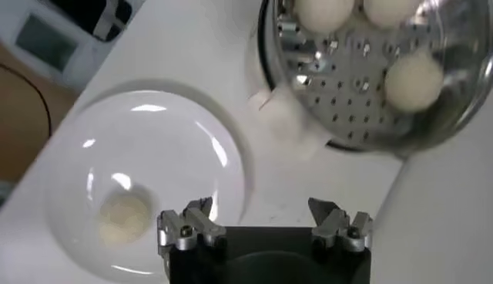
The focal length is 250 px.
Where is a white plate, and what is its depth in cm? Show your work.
Location: (146, 143)
Opposite edges: (59, 243), (219, 122)
Apparent size = sqrt((219 - 59)^2 + (243 - 122)^2) = 201 px
True size: about 32.2 cm
Depth = focal length * true size / apparent size = 250 * 32.2 / 201 = 40.0 cm
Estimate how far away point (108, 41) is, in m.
0.877
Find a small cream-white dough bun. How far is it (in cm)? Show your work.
Location: (324, 15)
Opposite edges: (298, 17), (348, 17)
Apparent size = 348 - 298 = 50 px
True size: about 6.4 cm
Depth = focal length * true size / apparent size = 250 * 6.4 / 50 = 32.0 cm
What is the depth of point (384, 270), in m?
0.454
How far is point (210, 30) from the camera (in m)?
0.456
